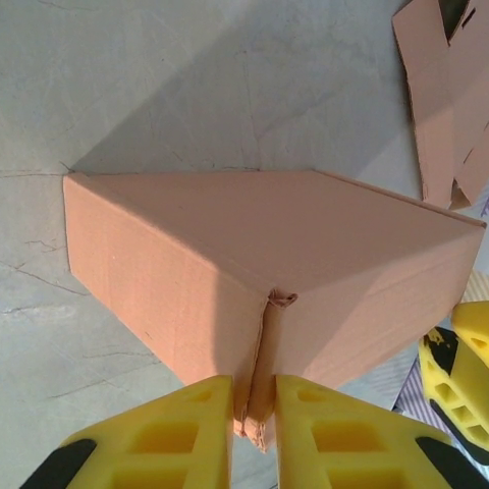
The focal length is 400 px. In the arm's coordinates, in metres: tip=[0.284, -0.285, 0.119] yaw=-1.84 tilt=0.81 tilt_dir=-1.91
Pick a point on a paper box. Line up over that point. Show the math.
Paper box: pixel (250, 275)
Where the gripper would land: (187, 347)
Error right in the image ≈ 0.010 m
Error up in the image ≈ 0.024 m
Image right, in the arm's axes = (cos(yaw), sin(yaw)) = (cos(-1.84), sin(-1.84)) = (-0.266, -0.964)
Image up, in the arm's axes = (-sin(yaw), cos(yaw)) = (0.964, -0.266)
Move = error right × image right + error up × image up = 0.010 × (-0.266, -0.964) + 0.024 × (0.964, -0.266) = (0.020, -0.016) m
Target = tip + move = (0.284, -0.285) + (0.020, -0.016) = (0.304, -0.301) m
Distance to move = √(0.020² + (-0.016)²) = 0.026 m
Lined up before the move (within 0.02 m)? 0.026 ≥ 0.02, so no
